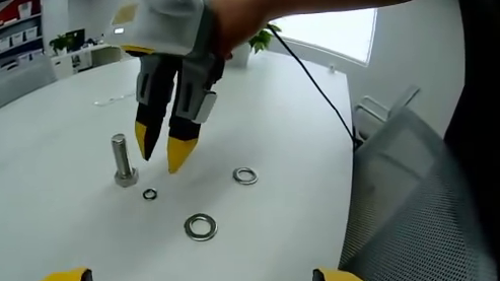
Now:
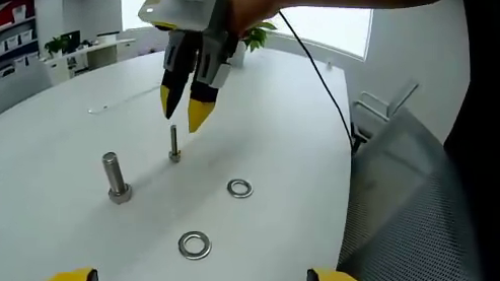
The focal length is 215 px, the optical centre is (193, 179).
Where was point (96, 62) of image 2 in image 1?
[101, 60]
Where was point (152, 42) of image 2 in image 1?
hidden
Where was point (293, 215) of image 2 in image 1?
[297, 208]
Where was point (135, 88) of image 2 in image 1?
hidden
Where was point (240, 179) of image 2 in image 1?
[246, 167]
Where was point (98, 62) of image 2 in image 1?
[103, 60]
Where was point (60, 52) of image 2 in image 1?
[65, 49]
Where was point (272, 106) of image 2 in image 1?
[275, 105]
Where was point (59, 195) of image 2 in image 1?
[61, 183]
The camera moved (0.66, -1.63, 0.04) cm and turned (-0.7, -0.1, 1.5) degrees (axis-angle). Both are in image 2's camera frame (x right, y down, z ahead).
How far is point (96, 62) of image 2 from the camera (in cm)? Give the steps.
Same point in image 1: (101, 60)
Lens distortion: too large to triangulate
Depth ≈ 236.9 cm
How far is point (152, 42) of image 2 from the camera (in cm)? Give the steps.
Same point in image 1: hidden, so can't triangulate
Depth ≈ 322.7 cm
